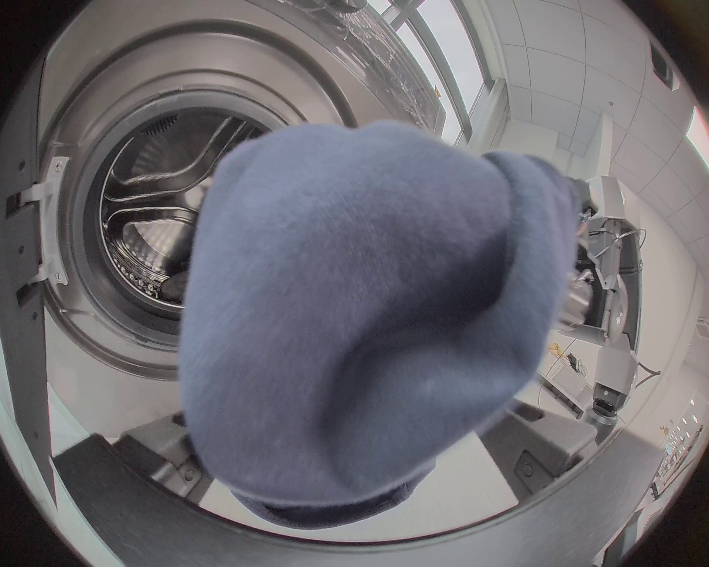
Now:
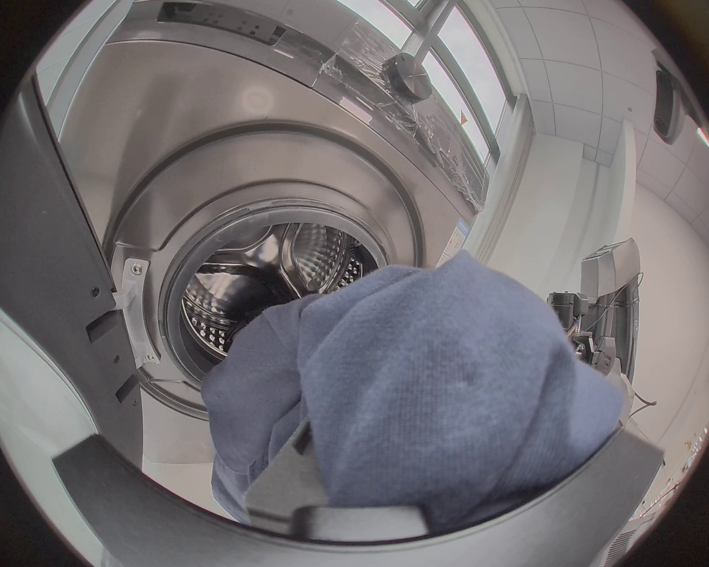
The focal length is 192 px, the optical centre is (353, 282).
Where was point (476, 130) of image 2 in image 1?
[449, 106]
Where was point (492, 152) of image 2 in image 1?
[464, 131]
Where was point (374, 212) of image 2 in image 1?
[298, 109]
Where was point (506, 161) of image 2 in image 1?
[478, 140]
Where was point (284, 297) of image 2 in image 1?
hidden
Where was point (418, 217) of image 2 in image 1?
[354, 124]
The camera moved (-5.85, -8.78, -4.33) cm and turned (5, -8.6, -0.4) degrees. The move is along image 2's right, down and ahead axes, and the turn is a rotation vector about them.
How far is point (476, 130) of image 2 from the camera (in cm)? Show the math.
Match in image 1: (449, 106)
Lens distortion: too large to triangulate
Estimated depth ~ 128.4 cm
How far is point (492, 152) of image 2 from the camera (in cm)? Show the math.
Match in image 1: (464, 131)
Lens distortion: too large to triangulate
Estimated depth ~ 151.8 cm
